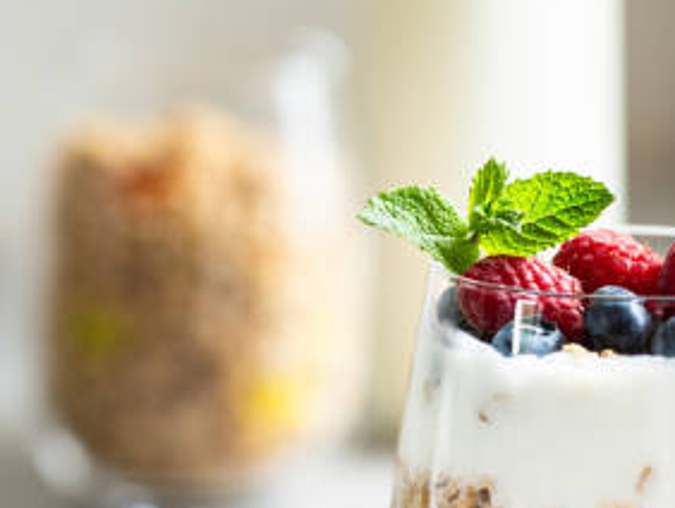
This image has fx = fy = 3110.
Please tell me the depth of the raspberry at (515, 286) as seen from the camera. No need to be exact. 514 millimetres
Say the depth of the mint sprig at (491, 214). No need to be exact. 531 millimetres
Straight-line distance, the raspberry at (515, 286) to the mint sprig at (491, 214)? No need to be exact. 21 millimetres
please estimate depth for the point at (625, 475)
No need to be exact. 503 millimetres
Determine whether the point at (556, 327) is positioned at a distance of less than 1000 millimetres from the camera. yes
